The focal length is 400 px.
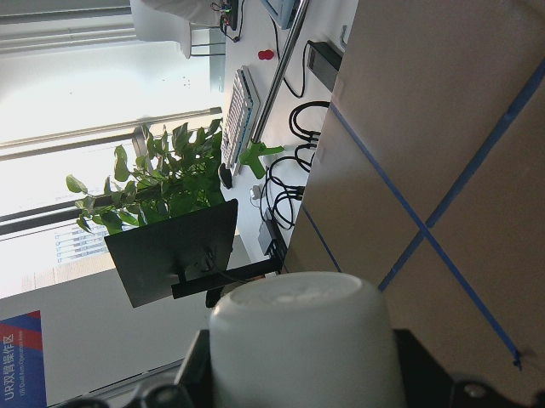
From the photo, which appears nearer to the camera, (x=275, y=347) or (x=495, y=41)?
(x=275, y=347)

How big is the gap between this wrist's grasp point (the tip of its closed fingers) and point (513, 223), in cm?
27.9

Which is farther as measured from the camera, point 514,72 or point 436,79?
point 436,79

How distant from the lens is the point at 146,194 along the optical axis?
2.93 metres

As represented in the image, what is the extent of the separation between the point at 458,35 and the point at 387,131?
143mm

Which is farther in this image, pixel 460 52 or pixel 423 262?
pixel 423 262

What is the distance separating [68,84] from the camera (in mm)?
3304

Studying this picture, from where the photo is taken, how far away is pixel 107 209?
2877 mm

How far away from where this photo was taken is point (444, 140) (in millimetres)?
401

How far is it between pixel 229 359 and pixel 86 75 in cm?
373.1

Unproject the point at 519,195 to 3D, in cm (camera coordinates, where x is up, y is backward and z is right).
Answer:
(0.7, -33.8, 21.0)

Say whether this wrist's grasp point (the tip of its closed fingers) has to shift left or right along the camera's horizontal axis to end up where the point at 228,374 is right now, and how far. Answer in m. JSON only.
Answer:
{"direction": "left", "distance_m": 0.025}

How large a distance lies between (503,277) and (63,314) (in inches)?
101.88

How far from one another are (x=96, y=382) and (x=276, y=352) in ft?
8.14

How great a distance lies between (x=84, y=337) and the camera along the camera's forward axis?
2328 millimetres

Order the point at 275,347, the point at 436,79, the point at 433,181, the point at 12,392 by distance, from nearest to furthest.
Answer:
the point at 275,347
the point at 436,79
the point at 433,181
the point at 12,392

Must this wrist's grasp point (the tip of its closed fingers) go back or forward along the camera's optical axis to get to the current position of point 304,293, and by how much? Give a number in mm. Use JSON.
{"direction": "back", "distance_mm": 39}

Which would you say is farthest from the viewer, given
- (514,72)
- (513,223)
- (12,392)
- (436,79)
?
(12,392)

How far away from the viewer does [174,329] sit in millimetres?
2415

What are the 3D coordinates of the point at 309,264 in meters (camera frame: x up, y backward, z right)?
(-0.125, -0.811, 0.072)

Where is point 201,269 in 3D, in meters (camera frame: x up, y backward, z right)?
(-0.195, -1.170, -0.215)

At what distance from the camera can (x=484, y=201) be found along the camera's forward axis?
0.37 m

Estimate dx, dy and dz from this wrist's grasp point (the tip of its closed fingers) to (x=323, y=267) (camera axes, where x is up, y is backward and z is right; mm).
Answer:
(-63, -591, 81)

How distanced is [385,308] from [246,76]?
101.9 centimetres

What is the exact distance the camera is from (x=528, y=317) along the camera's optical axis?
0.36m

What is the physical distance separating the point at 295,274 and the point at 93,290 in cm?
269.0

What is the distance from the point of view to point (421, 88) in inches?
16.29
